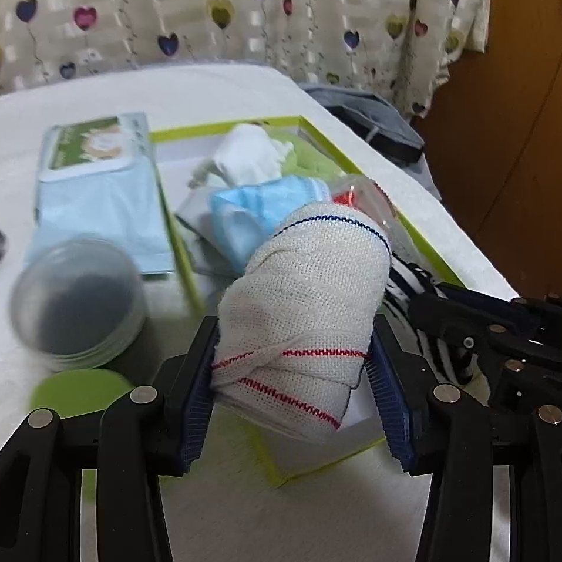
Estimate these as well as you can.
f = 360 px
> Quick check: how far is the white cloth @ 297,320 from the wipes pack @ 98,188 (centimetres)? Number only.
15.3
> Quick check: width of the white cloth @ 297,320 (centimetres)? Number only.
4.5
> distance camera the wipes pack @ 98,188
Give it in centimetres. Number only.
18.5
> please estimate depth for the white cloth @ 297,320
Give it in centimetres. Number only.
9.3
